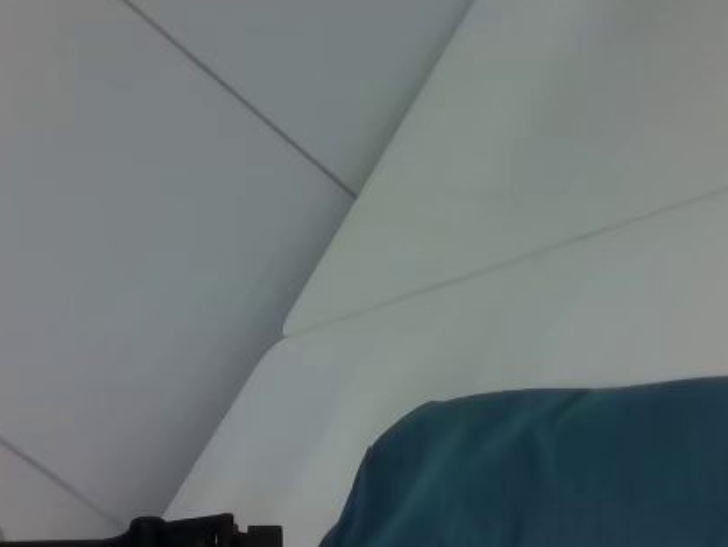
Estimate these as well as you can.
From where the picture was taken, the spot at (159, 455) is about 98.9 cm away.
The distance from the camera to the spot at (618, 366) is 51.6 cm.
The spot at (647, 223) sits 58.3 cm from the camera.
The direct distance between the spot at (707, 24) and the spot at (647, 223) works out to 17.9 cm.
Judging by eye, the spot at (225, 27) is 106.2 cm from the camera.
The scene depth at the spot at (696, 339) is 48.3 cm.
